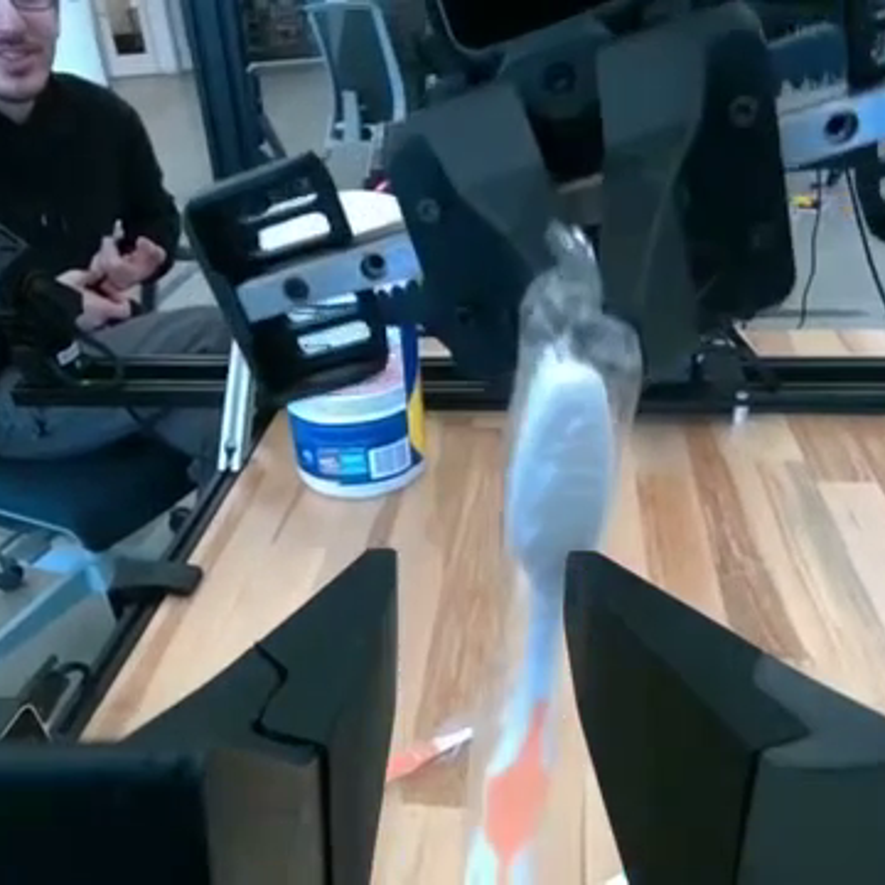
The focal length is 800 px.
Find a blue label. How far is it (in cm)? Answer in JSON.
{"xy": [347, 453], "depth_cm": 60.1}
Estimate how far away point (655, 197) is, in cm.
12.7
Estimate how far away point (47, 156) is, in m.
1.18
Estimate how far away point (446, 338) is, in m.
0.18
